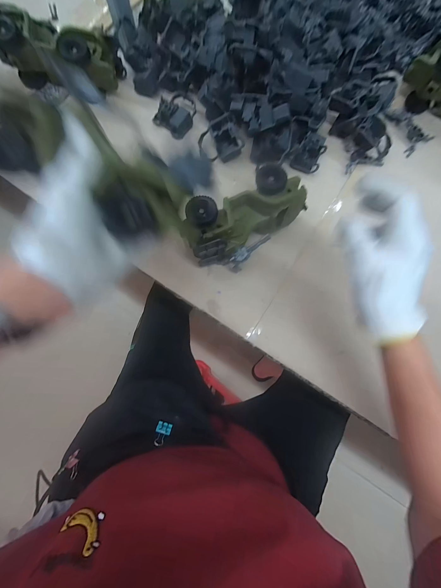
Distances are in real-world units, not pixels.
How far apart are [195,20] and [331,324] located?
584 millimetres

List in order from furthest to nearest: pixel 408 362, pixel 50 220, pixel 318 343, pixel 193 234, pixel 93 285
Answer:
pixel 318 343, pixel 193 234, pixel 408 362, pixel 93 285, pixel 50 220

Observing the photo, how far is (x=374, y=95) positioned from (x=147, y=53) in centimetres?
42.8

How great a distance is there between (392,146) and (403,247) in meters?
0.38

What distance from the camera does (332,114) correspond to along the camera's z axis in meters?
0.44

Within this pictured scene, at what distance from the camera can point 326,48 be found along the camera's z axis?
39.3 cm

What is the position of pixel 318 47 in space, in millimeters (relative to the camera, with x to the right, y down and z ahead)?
(175, -441, 406)

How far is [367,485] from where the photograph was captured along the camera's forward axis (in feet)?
2.87

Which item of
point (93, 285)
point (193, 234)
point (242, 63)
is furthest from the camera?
point (242, 63)

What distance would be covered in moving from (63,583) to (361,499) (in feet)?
3.77

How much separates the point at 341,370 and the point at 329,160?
377 mm

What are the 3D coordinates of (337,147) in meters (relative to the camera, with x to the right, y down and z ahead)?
(0.223, -0.281, 0.434)

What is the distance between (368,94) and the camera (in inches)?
15.86

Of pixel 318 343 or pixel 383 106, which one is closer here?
pixel 318 343

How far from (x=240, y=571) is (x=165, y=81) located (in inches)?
26.81

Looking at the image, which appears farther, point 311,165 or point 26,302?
point 311,165

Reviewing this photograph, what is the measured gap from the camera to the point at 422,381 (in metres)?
0.22

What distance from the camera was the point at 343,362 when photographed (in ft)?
1.14

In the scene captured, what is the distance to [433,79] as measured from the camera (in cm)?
40.2

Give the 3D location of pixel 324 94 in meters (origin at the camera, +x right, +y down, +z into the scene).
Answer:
(0.191, -0.366, 0.416)

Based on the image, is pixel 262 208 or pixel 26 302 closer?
pixel 26 302

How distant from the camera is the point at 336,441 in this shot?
0.43 m

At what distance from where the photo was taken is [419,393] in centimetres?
22.7
